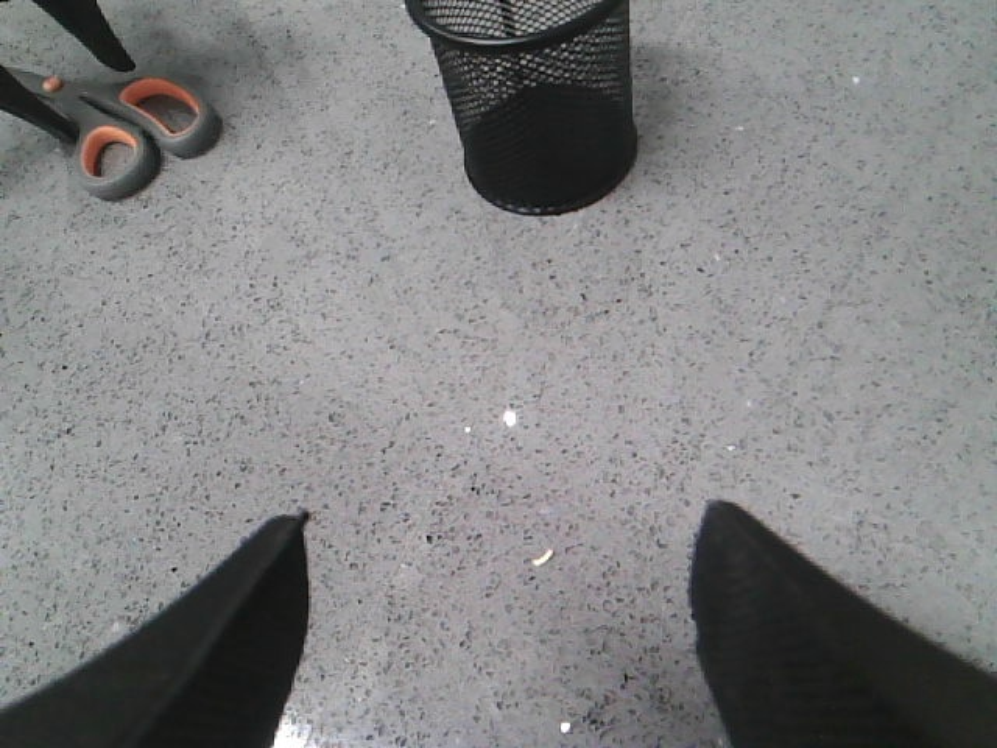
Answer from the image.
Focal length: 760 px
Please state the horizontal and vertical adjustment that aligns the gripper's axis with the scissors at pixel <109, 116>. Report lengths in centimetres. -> The alignment correction needed for the scissors at pixel <109, 116> in the gripper's own frame is 20.8cm left and 4.7cm up.
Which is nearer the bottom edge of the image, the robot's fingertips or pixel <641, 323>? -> The robot's fingertips are nearer the bottom of the image than pixel <641, 323>.
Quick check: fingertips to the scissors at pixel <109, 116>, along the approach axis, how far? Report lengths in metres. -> It's 0.339m.
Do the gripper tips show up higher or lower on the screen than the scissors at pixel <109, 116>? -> In the shot, the gripper tips appear lower than the scissors at pixel <109, 116>.
